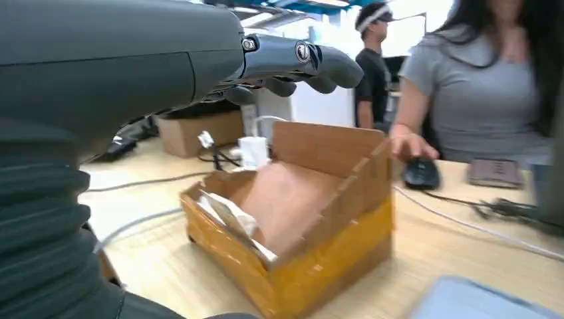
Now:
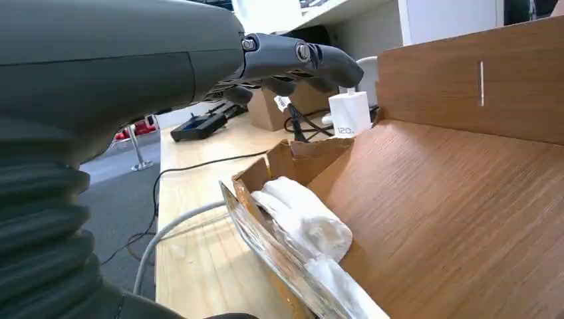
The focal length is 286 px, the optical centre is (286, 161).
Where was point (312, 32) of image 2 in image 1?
hidden
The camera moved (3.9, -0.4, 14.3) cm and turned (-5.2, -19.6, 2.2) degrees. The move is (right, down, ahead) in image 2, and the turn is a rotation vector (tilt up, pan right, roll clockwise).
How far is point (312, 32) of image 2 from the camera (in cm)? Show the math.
Match in image 1: hidden, so can't triangulate
Estimated depth ≈ 76.5 cm
